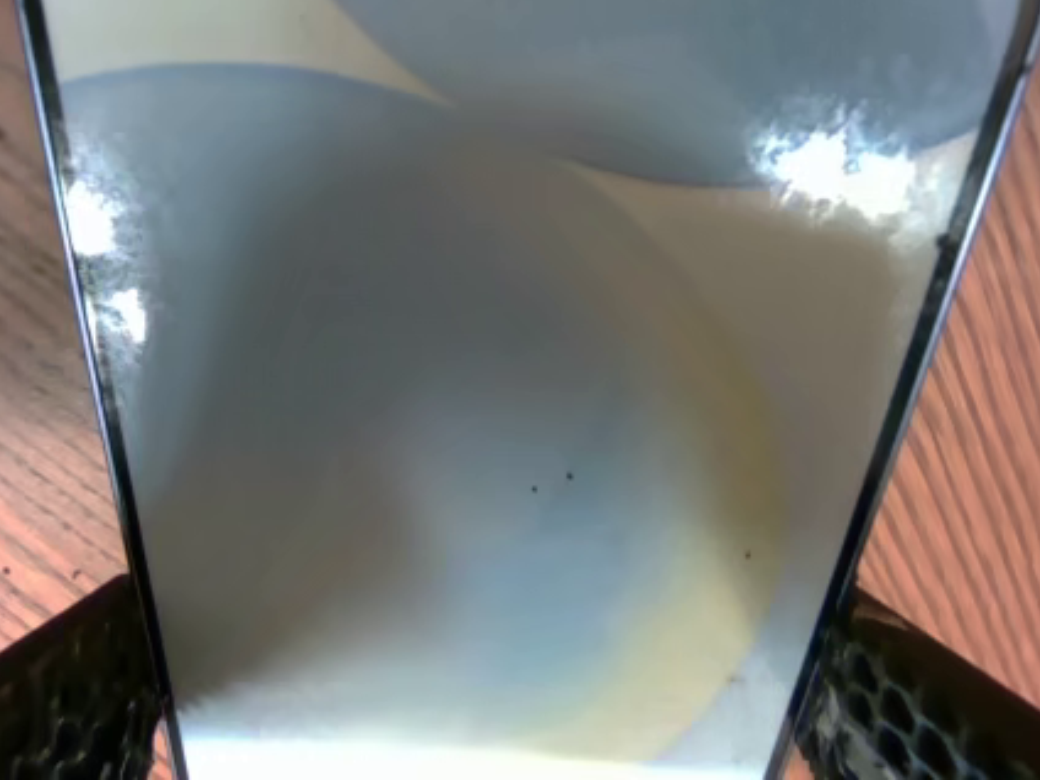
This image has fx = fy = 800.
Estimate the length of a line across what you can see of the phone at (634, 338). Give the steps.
Physical size ≈ 7.4 cm
Edges: (84, 338), (933, 338)
Apparent size = 933 − 84 = 849 px
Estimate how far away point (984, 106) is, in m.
0.058
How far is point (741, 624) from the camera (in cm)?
8.2
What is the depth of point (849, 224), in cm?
6.2
